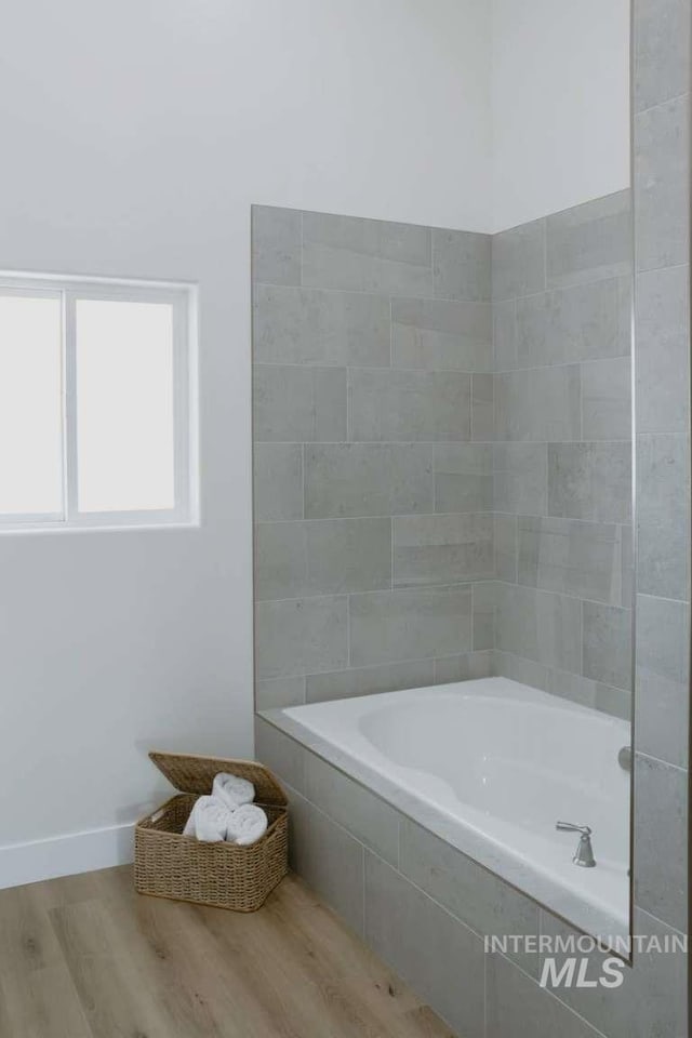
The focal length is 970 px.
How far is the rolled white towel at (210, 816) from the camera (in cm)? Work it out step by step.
Opposite edges: (213, 795), (202, 842)
Physical span ≈ 14.1 cm
Apparent span = sqrt((213 - 202)^2 + (842 - 795)^2) = 48 px
Depth = focal length * physical span / apparent span = 970 * 14.1 / 48 = 284.9 cm
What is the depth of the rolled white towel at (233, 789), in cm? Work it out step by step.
Opposite edges: (211, 791), (255, 791)
Physical span ≈ 13.4 cm
Apparent span = 255 - 211 = 44 px
Depth = focal length * physical span / apparent span = 970 * 13.4 / 44 = 295.4 cm
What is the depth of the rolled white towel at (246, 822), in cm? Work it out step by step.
Opposite edges: (227, 824), (268, 824)
Physical span ≈ 12.0 cm
Apparent span = 268 - 227 = 41 px
Depth = focal length * physical span / apparent span = 970 * 12.0 / 41 = 283.9 cm
